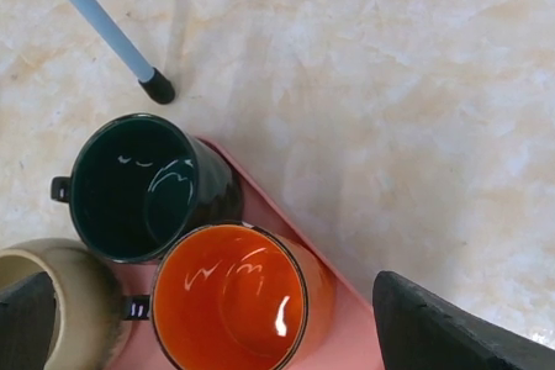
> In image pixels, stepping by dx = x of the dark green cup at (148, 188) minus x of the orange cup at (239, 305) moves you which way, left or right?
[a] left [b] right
a
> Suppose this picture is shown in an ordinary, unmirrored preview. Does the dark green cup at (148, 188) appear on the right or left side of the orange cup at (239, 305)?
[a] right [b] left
b
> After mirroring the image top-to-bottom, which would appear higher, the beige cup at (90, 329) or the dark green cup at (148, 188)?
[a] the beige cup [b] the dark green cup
a
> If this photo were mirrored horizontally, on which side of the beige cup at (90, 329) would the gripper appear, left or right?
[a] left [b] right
a
